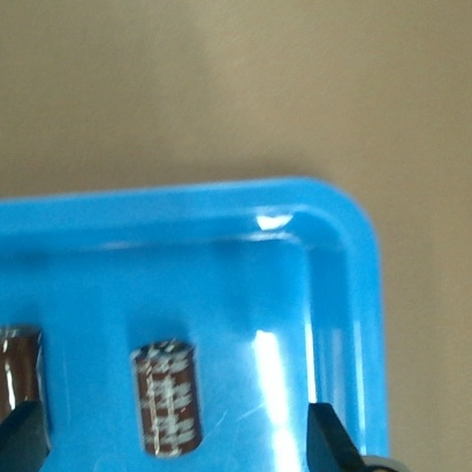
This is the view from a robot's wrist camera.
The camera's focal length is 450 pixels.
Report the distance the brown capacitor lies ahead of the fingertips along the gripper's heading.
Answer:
Roughly 3.5 cm.
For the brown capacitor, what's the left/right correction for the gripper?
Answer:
Left: 0.6 cm.
